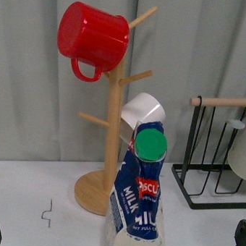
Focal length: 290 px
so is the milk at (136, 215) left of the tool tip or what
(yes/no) no
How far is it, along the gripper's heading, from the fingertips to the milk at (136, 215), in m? 0.122 meters
